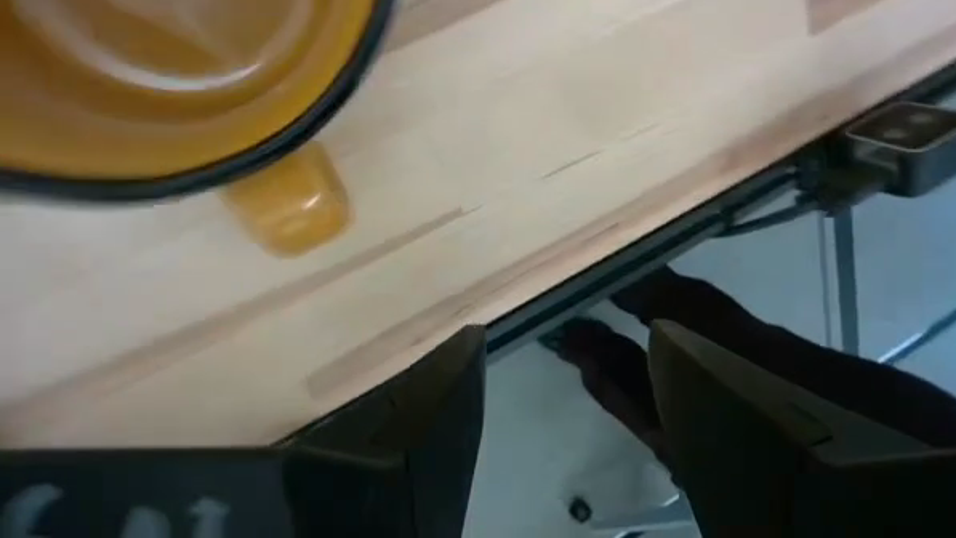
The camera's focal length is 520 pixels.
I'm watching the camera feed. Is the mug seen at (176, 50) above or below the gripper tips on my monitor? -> above
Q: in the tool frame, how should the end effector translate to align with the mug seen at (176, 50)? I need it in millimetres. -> left: 120, then up: 61
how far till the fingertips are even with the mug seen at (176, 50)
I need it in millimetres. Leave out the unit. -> 80
